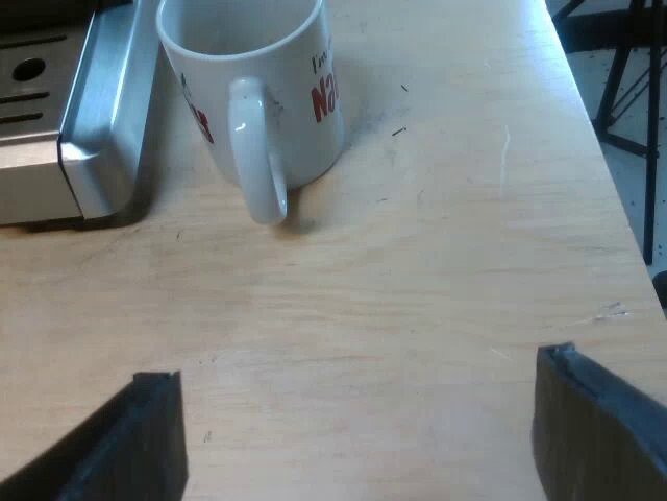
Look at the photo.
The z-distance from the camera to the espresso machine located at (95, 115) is 336 millimeters.
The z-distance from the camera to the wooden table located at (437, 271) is 324 millimeters.
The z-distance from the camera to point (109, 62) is 359 millimeters.
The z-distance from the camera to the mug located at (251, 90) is 291 millimeters.
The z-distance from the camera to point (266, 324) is 317 millimeters.
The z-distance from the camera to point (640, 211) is 1292 millimeters.
